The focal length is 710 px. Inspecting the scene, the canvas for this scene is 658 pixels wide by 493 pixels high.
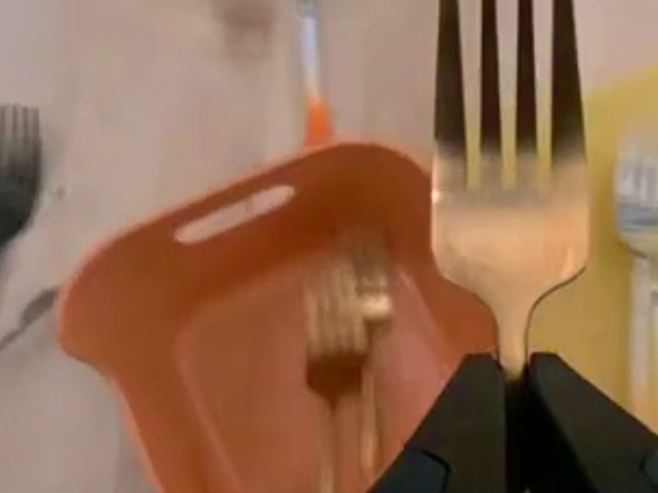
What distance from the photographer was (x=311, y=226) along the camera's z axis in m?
0.305

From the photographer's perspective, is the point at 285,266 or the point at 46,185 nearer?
the point at 285,266

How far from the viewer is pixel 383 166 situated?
0.271m

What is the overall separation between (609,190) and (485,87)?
0.813 feet

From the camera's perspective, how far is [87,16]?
0.383 m

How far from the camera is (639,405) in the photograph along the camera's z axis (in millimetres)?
297

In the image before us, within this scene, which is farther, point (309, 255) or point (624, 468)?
point (309, 255)

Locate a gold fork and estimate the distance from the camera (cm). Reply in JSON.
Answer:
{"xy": [504, 220], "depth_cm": 10.6}

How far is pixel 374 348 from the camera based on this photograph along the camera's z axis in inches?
12.37

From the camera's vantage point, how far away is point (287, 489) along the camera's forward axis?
0.302 m

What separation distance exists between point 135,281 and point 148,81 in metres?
0.131

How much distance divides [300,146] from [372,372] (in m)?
0.116

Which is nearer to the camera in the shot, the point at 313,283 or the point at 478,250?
the point at 478,250

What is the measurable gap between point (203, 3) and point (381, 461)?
246mm

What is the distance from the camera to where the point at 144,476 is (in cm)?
31.1

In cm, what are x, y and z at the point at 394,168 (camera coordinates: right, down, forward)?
(2.6, -2.9, 27.0)

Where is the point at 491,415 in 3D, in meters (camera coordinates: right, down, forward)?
(0.019, 0.020, 0.081)

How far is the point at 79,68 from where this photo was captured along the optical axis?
1.226ft

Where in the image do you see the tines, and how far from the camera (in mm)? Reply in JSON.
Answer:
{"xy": [509, 331], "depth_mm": 101}
